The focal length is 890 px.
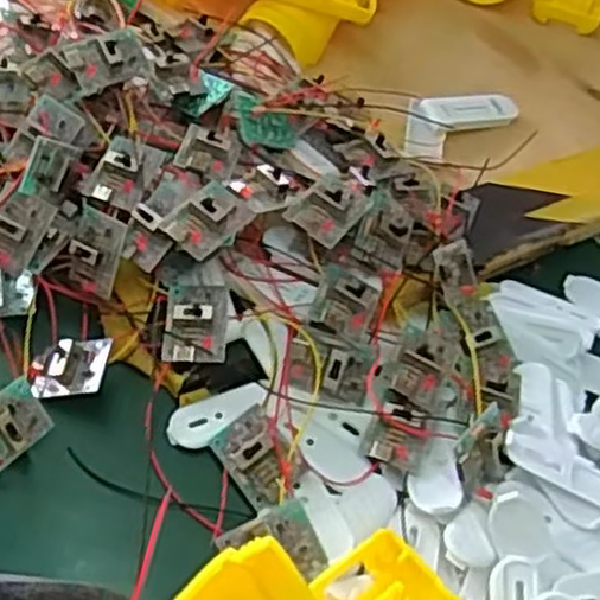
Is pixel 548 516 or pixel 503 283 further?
pixel 503 283

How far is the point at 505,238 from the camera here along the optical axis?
1.415 ft

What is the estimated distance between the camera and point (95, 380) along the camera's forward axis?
360 mm

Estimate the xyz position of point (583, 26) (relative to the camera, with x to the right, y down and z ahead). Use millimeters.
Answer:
(173, -167, 544)

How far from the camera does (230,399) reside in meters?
0.368

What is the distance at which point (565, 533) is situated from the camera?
1.096 ft

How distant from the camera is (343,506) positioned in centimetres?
34.9

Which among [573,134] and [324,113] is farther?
[573,134]

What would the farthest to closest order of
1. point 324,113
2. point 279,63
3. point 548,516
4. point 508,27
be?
point 508,27
point 279,63
point 324,113
point 548,516

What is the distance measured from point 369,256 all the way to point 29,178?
0.499 feet

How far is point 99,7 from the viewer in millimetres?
450

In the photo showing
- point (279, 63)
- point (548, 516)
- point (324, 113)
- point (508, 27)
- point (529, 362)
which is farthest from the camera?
point (508, 27)

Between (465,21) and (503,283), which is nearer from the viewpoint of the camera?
(503,283)

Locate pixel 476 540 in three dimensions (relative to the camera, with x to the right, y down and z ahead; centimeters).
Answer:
(6.3, 8.6, 33.2)

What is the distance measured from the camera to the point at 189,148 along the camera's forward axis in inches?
15.57

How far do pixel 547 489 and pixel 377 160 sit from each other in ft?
0.565

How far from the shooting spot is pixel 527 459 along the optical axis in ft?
1.121

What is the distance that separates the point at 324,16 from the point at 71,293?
0.231 meters

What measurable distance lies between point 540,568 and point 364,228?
15.4 cm

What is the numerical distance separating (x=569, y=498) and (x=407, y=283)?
116 millimetres

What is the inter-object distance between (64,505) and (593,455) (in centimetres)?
20.7

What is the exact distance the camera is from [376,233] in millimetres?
395

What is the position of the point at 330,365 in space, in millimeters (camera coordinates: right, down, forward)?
(12, 26, 364)
